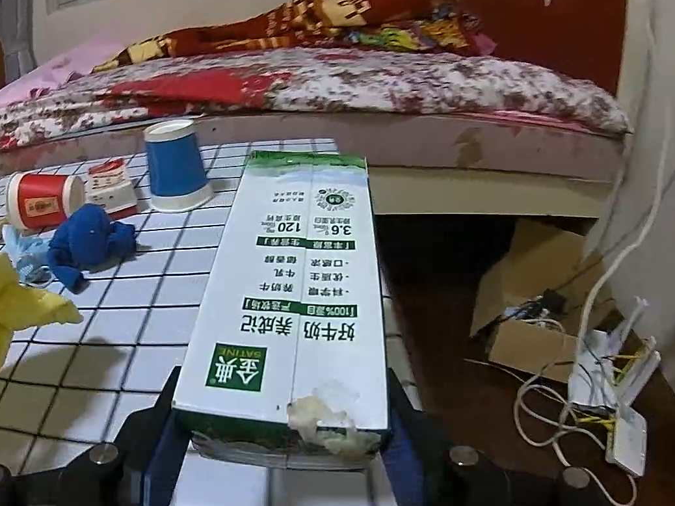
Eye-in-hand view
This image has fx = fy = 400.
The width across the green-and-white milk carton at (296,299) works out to 50 millimeters.
